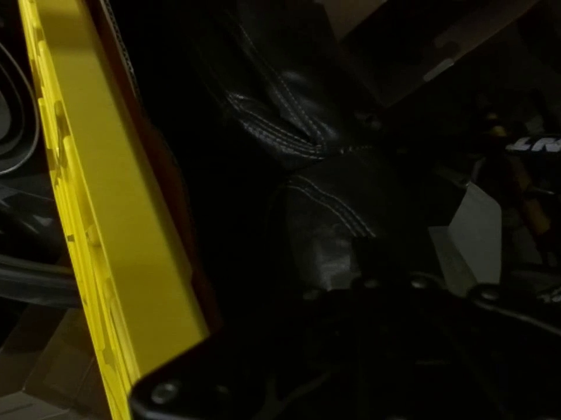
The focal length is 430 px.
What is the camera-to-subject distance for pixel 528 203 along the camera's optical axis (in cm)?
77.9

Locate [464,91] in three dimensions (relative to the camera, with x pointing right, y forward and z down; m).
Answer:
(0.462, 1.064, -0.298)

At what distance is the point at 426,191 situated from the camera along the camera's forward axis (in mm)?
808

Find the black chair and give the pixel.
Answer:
[328, 218]

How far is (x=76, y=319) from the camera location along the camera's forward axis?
3.979 feet

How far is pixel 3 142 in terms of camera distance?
2.195 ft

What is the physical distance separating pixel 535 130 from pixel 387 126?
48.1 centimetres

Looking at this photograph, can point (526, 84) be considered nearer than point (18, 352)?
Yes

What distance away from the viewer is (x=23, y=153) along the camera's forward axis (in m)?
0.665

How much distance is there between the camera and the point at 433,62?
0.731 metres

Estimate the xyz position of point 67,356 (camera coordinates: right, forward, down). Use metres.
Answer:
(-0.569, 1.169, 0.392)

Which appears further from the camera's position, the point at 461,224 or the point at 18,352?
the point at 18,352

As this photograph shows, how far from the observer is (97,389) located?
119.1 centimetres

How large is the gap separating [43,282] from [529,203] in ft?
2.719

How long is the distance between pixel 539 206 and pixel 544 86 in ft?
1.435

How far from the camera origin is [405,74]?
0.767m

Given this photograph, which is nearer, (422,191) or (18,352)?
(422,191)

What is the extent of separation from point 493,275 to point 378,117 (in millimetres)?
383

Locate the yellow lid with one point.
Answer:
[118,192]
